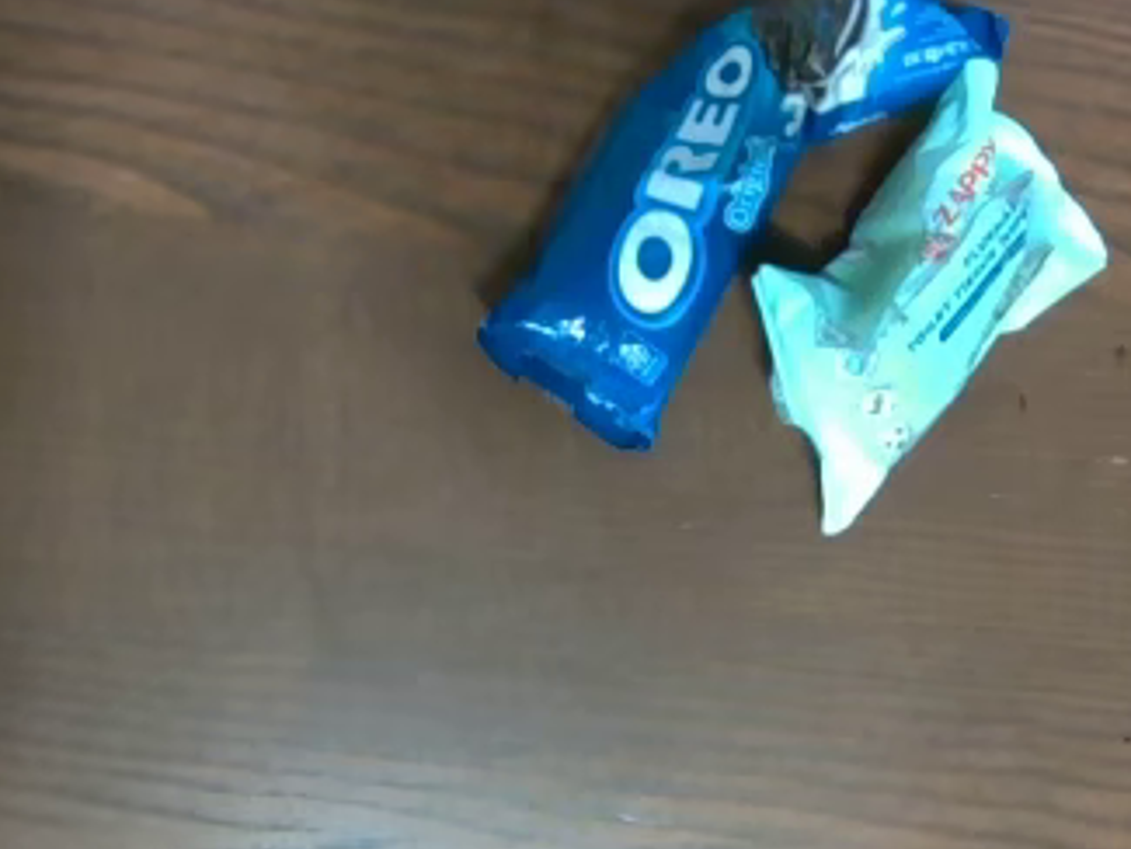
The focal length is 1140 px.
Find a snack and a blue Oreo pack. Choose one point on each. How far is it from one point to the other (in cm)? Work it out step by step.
Snack: at (976, 241), depth ≈ 32.0 cm
Blue Oreo pack: at (843, 50), depth ≈ 31.7 cm
Difference across the image ≈ 6.5 cm
Depth difference = 32.0 - 31.7 = 0.3 cm
Total distance = √(difference across the image² + depth difference²) = √(6.5² + 0.3²) = 6.5 cm
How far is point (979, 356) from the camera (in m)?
0.337
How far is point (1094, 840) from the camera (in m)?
0.373
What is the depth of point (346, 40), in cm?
34.0
